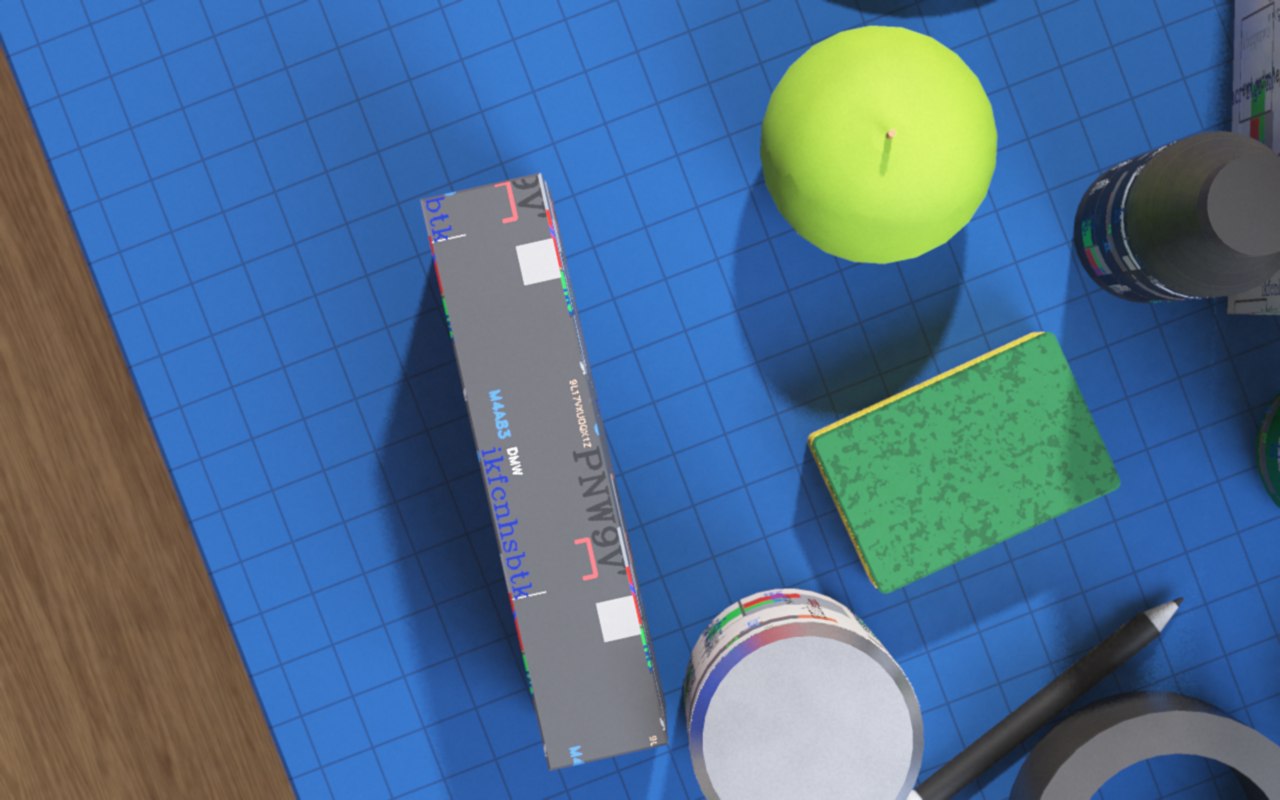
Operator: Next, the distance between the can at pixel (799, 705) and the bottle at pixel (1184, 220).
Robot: 19.1 cm
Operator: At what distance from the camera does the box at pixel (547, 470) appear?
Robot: 75.4 cm
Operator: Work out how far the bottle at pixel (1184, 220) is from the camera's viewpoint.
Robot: 71.1 cm
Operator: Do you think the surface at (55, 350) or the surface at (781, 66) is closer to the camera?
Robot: the surface at (781, 66)
